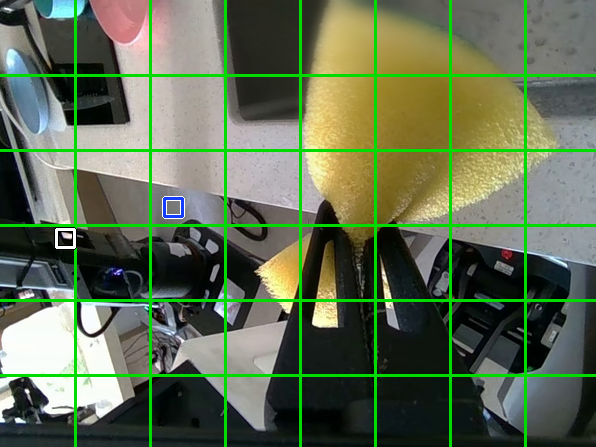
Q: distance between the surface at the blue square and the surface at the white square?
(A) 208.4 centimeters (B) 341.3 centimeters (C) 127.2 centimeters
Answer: A
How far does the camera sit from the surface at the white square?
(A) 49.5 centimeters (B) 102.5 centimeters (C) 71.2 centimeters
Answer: A
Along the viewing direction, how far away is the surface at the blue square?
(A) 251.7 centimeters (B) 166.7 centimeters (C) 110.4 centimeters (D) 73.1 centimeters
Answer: A
